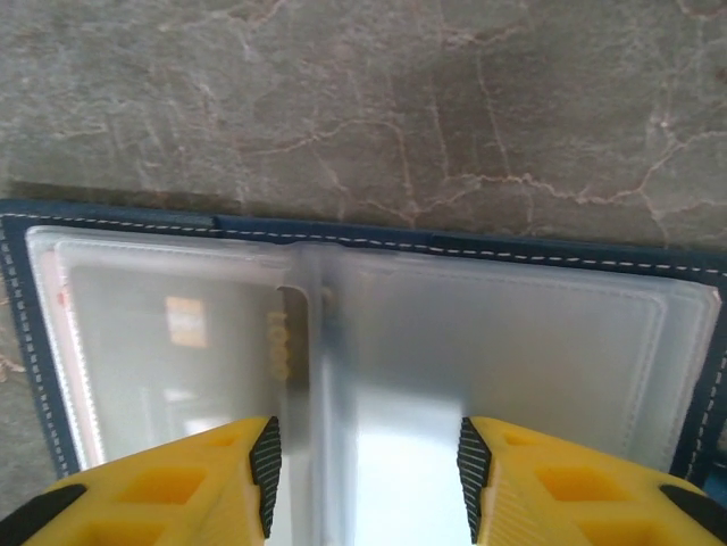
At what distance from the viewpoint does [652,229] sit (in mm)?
79

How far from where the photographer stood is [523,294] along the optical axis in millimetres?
87

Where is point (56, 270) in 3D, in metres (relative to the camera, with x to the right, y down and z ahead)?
(-0.074, 0.000, 0.105)

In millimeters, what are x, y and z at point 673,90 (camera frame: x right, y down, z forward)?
(49, -29, 71)

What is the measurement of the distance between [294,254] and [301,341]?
1.9cm

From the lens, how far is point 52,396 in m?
0.118

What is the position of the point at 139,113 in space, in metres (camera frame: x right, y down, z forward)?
(-0.047, -0.032, 0.091)

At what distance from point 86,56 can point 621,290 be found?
11.5cm

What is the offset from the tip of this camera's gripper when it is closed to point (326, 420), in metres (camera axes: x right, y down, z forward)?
(-0.010, -0.001, 0.008)

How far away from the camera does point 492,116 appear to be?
0.078 m

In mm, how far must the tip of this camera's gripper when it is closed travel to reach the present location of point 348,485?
23

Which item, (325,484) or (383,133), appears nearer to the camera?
(383,133)

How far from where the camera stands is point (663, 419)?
0.296 feet

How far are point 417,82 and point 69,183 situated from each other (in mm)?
80

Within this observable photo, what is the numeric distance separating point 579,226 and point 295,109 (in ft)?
0.188

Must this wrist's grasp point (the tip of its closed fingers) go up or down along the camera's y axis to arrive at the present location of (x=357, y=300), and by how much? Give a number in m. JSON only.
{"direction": "up", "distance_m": 0.029}

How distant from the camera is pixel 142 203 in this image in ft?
0.320

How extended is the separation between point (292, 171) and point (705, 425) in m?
0.097

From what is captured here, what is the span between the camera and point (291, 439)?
0.103 m

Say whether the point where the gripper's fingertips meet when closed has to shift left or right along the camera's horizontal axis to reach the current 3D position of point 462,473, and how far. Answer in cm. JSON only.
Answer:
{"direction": "right", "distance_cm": 1.9}

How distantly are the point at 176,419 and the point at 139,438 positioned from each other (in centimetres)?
1.5

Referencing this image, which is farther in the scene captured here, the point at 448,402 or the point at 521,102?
the point at 448,402

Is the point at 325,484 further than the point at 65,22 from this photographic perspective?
Yes

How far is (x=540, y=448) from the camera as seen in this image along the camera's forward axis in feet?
0.242

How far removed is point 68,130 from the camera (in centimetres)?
9.5
